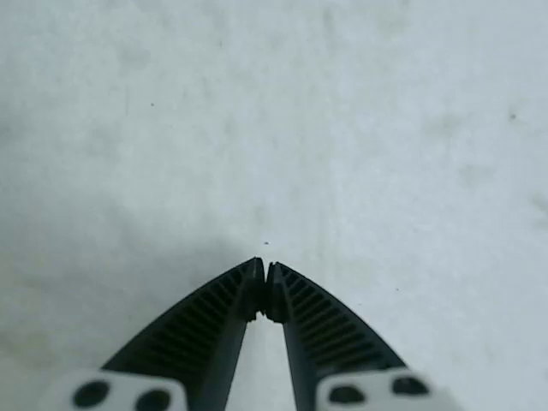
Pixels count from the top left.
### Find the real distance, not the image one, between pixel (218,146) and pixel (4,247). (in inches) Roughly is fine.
3 inches

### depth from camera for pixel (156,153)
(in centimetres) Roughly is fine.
14 centimetres

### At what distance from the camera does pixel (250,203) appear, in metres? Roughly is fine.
0.14 metres

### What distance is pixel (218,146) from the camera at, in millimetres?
141 millimetres

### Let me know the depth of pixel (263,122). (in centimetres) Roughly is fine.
14 centimetres

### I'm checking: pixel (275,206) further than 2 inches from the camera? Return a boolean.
true

